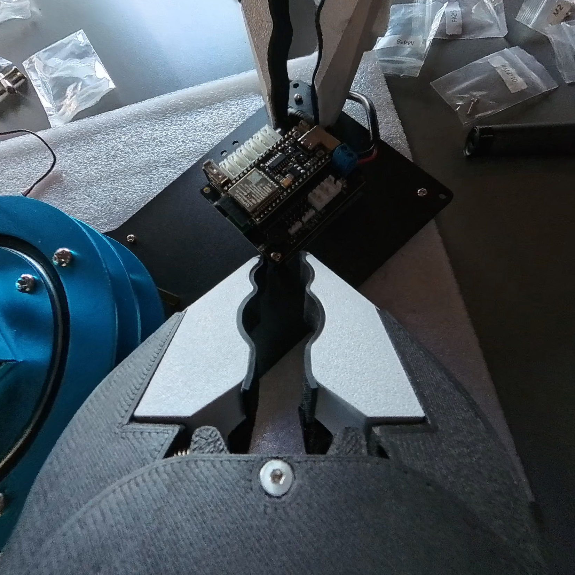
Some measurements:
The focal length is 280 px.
Question: Which of the spot at (450, 333) and the spot at (416, 550) is the camera farther from?
Answer: the spot at (450, 333)

Question: Would you say the spot at (28, 424) sits under 4 cm away from the camera? Return a boolean.
Answer: false

Question: Camera distance of the spot at (381, 278), in cm?
Answer: approx. 15.7 cm

Question: Kindly provide the distance between the spot at (450, 333) and the spot at (416, 550). Answer in cm.
Answer: approx. 12.3 cm

Question: What's the camera's distance to the spot at (282, 209), in cm?
Answer: approx. 13.4 cm

Question: Work out how far the spot at (475, 58) is from the camera's viewpoint. Answer in cm.
Answer: approx. 18.5 cm

